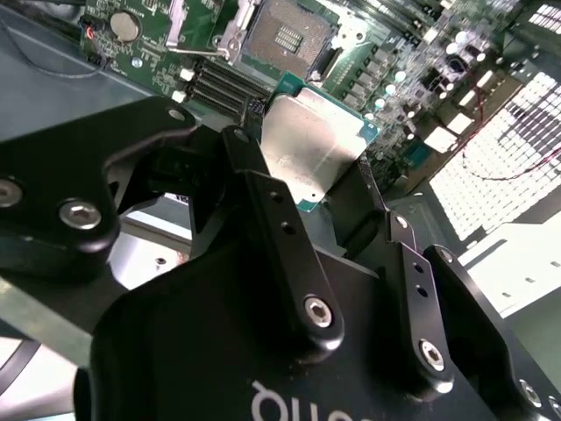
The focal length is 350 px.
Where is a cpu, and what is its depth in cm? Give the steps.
Location: (317, 146)
Endpoints: (264, 114), (343, 170)
Span in the image = sqrt((343 - 264)**2 + (170 - 114)**2) = 97 px
True span ~ 4.3 cm
Distance = focal length * true span / span in the image = 350 * 4.3 / 97 = 15.5 cm
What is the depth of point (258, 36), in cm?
26.5
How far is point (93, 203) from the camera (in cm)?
6.7
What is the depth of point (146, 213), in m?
0.190
